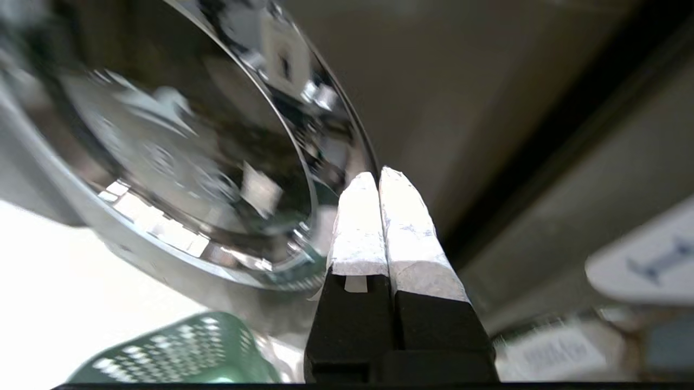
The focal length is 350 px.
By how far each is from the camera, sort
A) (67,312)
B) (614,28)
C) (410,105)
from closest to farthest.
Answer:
(614,28), (410,105), (67,312)

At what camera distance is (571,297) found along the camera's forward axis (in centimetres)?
30.5

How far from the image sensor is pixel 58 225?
0.92 metres

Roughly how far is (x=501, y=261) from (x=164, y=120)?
37.8 cm

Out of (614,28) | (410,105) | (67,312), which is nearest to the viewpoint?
(614,28)

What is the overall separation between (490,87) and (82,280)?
1032mm

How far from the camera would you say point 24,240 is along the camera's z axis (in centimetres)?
89.1

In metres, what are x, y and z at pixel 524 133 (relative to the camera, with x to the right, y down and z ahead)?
(0.131, -0.046, 0.256)

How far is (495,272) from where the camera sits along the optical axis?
33.8 centimetres

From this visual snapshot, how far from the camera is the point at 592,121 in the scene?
22.9cm

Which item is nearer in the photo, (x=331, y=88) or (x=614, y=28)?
(x=614, y=28)

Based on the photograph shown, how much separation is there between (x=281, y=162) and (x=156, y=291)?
28.46 inches

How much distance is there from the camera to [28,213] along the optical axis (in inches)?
36.29

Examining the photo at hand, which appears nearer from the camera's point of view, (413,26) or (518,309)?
(413,26)

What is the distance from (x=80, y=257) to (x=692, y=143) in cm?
115.4

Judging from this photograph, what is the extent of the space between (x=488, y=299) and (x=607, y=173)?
18.5 cm

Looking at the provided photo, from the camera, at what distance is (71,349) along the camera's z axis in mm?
775

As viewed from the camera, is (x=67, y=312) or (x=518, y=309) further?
(x=67, y=312)

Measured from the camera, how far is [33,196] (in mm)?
809

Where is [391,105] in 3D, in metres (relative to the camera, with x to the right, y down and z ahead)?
(0.033, -0.070, 0.268)

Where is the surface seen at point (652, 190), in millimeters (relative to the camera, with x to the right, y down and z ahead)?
(198, -3, 223)

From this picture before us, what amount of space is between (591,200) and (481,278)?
0.14 metres

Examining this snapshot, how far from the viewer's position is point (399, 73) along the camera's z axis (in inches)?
9.72
